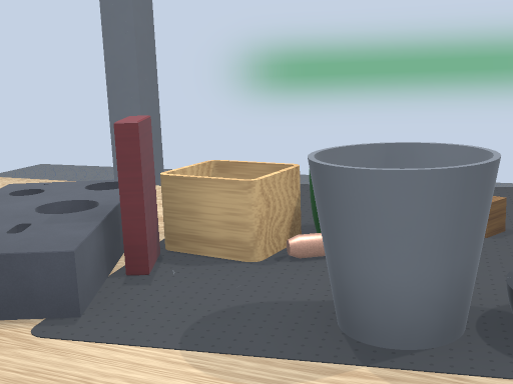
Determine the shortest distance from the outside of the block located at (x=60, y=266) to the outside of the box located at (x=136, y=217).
Around 0.012 m
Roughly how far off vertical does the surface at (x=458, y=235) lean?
Around 9 deg
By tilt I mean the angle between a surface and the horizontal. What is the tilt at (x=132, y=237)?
Around 90 deg
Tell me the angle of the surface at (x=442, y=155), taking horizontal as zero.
Around 81 deg
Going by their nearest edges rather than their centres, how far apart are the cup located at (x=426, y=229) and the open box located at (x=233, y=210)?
Around 0.088 m
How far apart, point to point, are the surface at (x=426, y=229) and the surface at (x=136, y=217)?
Around 0.195 m
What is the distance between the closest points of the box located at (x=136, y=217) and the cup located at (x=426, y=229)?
Around 0.120 m
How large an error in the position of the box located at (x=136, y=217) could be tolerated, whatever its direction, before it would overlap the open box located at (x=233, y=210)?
Around 0.009 m
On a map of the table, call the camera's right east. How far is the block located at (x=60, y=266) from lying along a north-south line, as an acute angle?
Around 0 deg
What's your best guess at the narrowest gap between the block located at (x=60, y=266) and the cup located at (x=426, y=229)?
Around 0.128 m
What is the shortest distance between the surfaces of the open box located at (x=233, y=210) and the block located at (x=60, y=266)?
Around 0.028 m
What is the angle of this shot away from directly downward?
Around 79 deg
